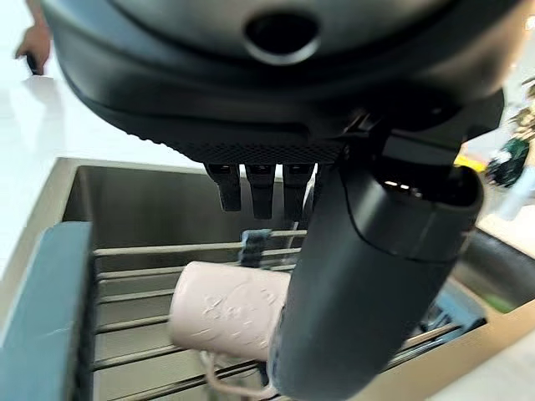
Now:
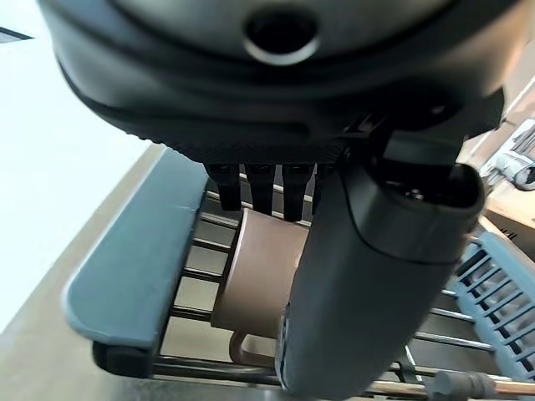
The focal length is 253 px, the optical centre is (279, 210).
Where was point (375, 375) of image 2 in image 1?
on the gripper
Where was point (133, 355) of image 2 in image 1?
out of view
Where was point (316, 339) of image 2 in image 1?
on the gripper
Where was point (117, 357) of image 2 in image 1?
out of view
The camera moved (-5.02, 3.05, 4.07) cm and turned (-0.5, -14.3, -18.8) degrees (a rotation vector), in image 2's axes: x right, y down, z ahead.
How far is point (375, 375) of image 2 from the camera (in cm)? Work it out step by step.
In image 1: it moves with the camera, so can't triangulate
Estimated depth: about 8.1 cm
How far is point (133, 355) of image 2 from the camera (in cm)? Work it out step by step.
In image 1: out of view, so can't triangulate
Estimated depth: about 6.8 cm
